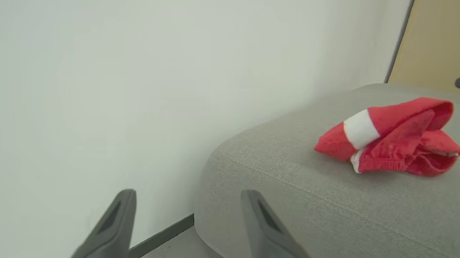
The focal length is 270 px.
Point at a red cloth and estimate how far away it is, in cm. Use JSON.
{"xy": [391, 138], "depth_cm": 34.8}
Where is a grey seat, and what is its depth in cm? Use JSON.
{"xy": [423, 244], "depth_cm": 31.2}
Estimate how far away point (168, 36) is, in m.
0.508
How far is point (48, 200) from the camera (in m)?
0.481
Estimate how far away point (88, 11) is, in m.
0.404
